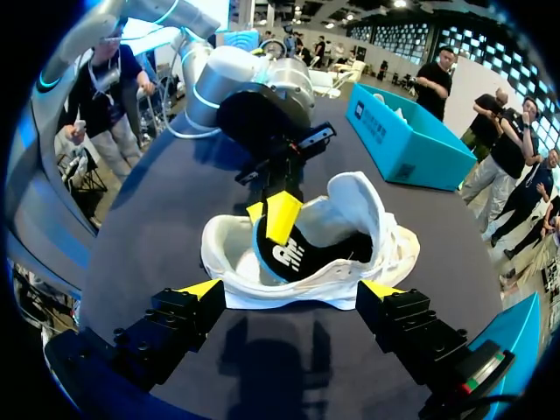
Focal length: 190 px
* **depth to point (233,69):** 20 centimeters
* **point (295,182) depth:** 16 centimeters
* **farther object (point (287,166) | point (210,297)):** Point (287,166)
